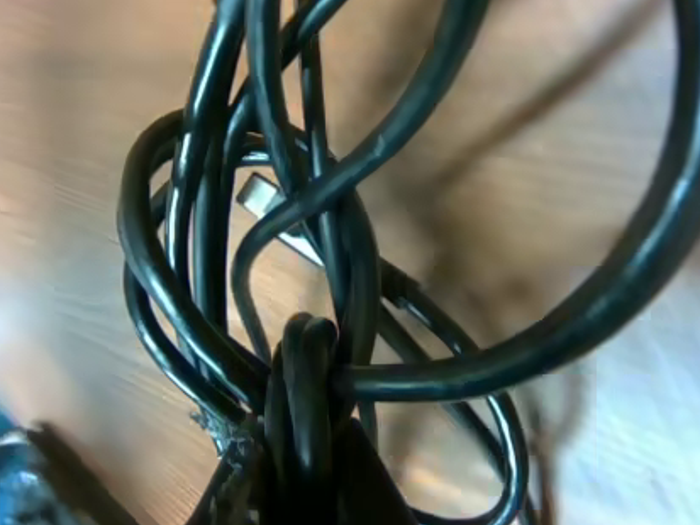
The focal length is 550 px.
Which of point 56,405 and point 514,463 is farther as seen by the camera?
point 56,405

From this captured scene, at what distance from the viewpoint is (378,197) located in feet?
0.477

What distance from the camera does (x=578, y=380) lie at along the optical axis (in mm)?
125

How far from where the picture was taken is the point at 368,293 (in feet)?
0.349

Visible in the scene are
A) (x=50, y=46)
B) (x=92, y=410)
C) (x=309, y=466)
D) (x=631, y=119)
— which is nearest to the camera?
(x=309, y=466)

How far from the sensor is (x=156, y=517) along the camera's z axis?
0.331 metres

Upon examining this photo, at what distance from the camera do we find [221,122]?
0.335ft

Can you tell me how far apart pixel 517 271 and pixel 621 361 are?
0.028 meters

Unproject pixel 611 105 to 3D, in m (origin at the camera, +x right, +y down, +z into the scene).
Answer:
(0.048, -0.029, 0.103)

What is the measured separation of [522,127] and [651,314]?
0.045 m

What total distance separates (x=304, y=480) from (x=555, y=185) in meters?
0.079

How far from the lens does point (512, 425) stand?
0.423ft

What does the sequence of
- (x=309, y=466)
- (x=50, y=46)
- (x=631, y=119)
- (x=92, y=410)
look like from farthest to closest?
(x=92, y=410), (x=50, y=46), (x=631, y=119), (x=309, y=466)

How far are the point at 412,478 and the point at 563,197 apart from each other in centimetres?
9.9

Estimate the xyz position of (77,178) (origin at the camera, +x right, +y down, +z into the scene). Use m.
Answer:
(-0.137, -0.042, 0.266)

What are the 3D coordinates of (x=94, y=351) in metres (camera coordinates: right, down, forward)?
(-0.152, 0.053, 0.320)

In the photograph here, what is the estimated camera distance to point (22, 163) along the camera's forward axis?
311mm

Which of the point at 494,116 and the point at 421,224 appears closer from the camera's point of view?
the point at 494,116

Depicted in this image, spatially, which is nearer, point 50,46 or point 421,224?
point 421,224

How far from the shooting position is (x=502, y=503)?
0.137m

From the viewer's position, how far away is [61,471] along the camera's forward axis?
0.410 m

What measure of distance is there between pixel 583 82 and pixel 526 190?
0.080 feet

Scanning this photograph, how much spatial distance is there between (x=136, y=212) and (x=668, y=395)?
11.0 centimetres
